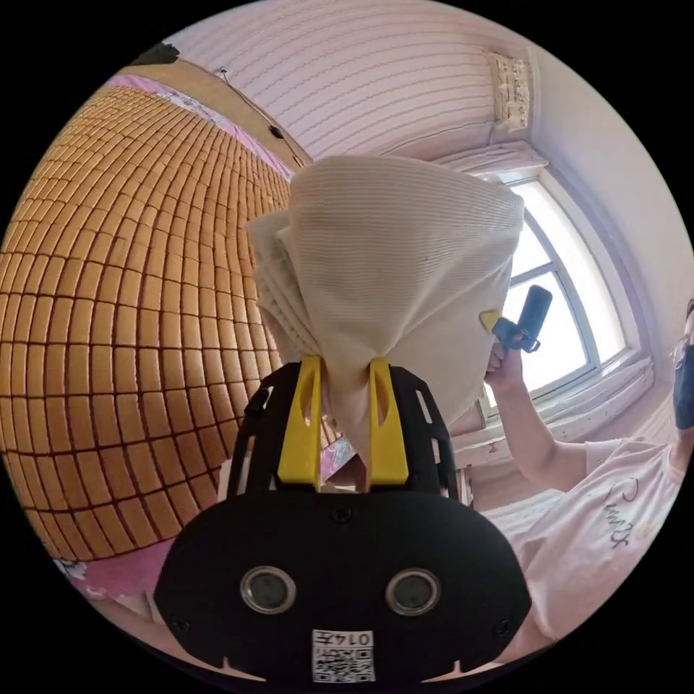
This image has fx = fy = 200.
Between the spot at pixel column 238, row 308 and the spot at pixel column 236, row 469, the one closer to the camera is the spot at pixel column 236, row 469.
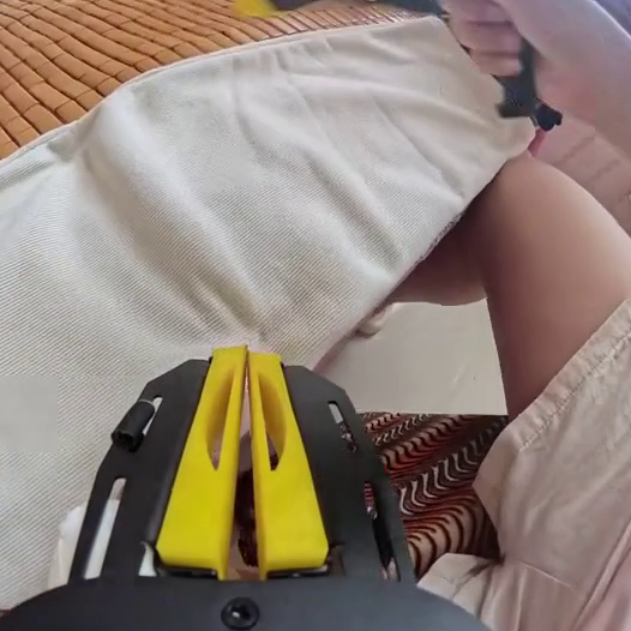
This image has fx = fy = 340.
Between the spot at pixel column 468, row 451 and the spot at pixel column 190, row 502, the one closer to the camera is the spot at pixel column 190, row 502.
